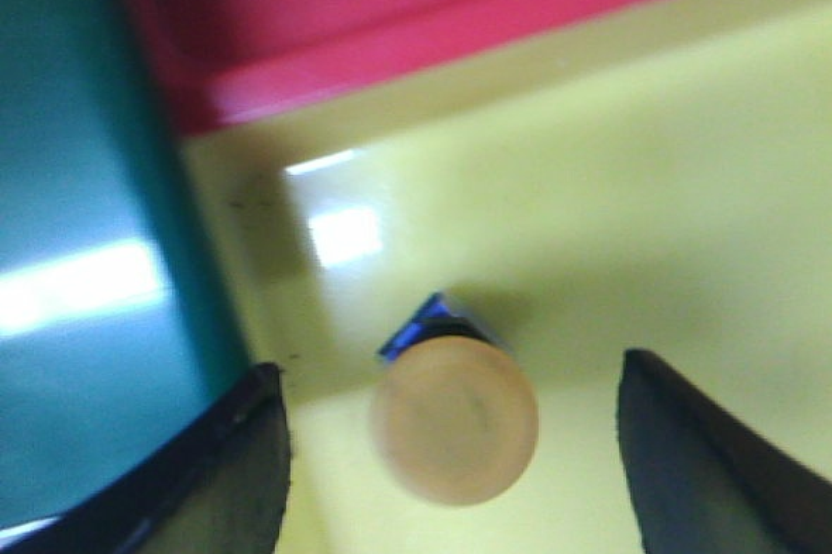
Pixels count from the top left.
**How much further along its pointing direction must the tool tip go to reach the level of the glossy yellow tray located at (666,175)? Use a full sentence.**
The axial distance from the jaws to the glossy yellow tray located at (666,175) is 12.0cm.

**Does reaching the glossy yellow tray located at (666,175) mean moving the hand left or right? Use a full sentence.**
To grasp the glossy yellow tray located at (666,175), the jaws have to slide right.

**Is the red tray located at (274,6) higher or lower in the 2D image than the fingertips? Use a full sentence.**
In the 2D image, the red tray located at (274,6) appears higher than the fingertips.

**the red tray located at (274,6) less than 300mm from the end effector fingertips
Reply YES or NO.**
YES

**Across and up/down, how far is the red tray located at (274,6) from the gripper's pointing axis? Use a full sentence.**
The alignment correction needed for the red tray located at (274,6) in the tool frame is 5.8cm to the left and 5.7cm up.

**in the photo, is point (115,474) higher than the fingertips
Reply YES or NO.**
NO.

